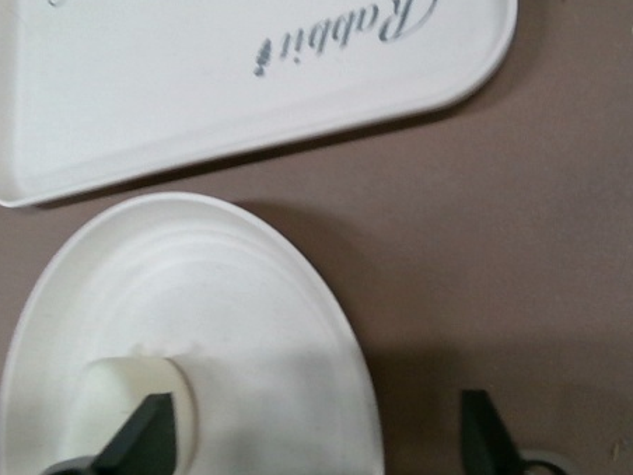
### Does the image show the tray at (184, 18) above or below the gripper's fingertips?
above

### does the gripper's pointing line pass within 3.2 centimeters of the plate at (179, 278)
no

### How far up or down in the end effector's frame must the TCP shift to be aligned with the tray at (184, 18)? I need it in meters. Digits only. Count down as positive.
-0.141

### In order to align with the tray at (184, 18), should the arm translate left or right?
left

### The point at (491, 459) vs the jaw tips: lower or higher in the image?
lower

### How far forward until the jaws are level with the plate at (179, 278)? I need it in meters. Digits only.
0.081

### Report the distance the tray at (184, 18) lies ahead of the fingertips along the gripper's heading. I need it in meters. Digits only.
0.119

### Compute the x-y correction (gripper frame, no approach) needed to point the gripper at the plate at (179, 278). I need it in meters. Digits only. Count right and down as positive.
(-0.066, -0.020)

